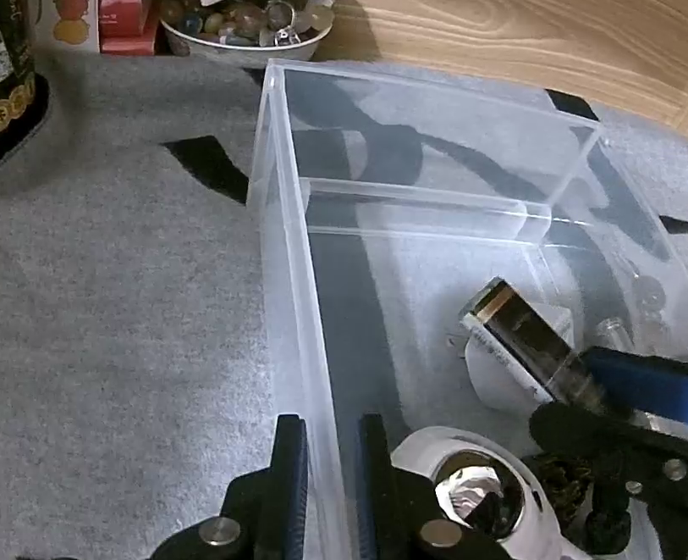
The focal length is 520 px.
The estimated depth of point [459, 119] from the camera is 212 millimetres.
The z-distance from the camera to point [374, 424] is 112 millimetres.
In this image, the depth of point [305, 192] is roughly 232 millimetres.
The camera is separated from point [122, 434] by 160 millimetres.
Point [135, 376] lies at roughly 174 millimetres from the camera.
